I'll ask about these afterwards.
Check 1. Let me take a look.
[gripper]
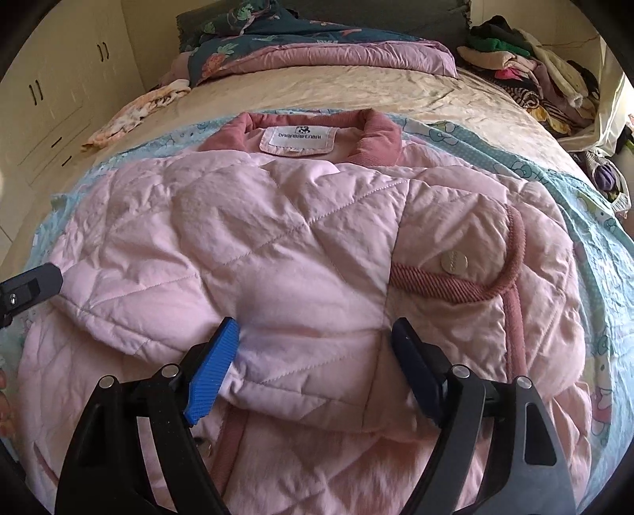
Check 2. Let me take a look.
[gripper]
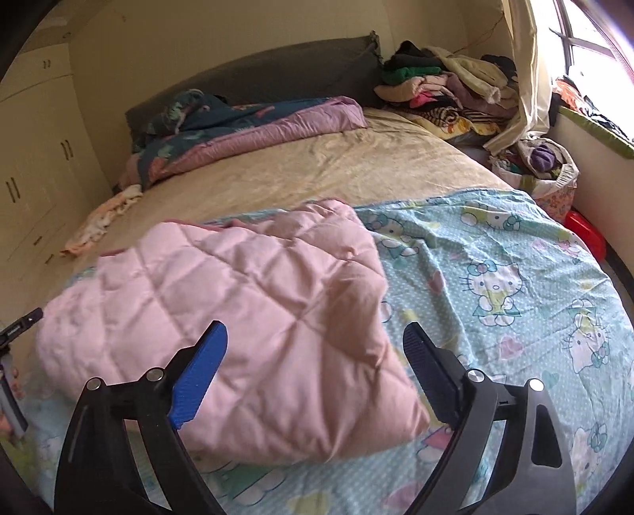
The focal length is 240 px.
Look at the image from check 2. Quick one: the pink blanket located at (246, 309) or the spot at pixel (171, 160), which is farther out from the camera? Looks like the spot at pixel (171, 160).
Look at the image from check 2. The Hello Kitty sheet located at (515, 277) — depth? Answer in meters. It's about 0.249m away.
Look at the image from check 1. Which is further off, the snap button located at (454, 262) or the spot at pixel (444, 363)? The snap button located at (454, 262) is more distant.
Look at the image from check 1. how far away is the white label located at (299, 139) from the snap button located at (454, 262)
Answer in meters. Close to 0.229m.
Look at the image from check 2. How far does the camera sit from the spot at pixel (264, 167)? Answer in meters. 0.750m.
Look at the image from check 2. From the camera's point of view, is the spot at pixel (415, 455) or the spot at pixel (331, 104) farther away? The spot at pixel (331, 104) is farther.
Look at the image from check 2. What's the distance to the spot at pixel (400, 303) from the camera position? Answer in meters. Approximately 0.269m.
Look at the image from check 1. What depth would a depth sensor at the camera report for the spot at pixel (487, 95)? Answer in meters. 0.531m, roughly.
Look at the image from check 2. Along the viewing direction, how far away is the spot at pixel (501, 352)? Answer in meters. That's 0.184m.
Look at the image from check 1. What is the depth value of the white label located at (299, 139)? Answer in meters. About 0.260m.
